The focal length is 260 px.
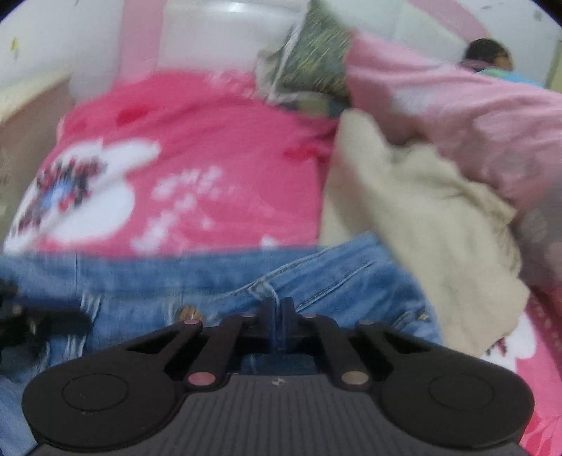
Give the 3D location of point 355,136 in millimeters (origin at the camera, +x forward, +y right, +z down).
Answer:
(259, 81, -113)

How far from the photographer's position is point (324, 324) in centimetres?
8.6

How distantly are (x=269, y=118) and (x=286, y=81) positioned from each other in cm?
10.2

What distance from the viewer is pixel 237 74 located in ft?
1.74

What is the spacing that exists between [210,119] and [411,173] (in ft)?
0.94

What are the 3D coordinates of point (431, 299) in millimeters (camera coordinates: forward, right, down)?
(179, 119, 46)

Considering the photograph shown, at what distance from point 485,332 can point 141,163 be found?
37.5 cm

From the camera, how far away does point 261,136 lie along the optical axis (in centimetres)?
35.3

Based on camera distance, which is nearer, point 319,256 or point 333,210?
point 319,256

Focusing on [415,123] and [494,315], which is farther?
[415,123]

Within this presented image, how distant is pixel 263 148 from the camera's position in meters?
0.33

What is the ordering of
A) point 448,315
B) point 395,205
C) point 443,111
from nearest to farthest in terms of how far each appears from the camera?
point 448,315 → point 395,205 → point 443,111

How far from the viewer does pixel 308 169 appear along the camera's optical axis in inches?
12.68

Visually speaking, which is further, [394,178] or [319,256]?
[394,178]

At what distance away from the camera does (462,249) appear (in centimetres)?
19.3

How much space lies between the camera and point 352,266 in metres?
0.17

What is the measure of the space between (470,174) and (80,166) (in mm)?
476

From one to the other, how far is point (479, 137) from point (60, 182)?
1.609ft

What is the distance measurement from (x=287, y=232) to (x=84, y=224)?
0.19 m

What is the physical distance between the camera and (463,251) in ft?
0.63

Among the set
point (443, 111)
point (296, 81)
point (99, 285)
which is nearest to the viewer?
point (99, 285)

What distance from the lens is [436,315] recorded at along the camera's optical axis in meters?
0.17

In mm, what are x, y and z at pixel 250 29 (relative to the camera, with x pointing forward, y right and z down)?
(474, -72, -508)
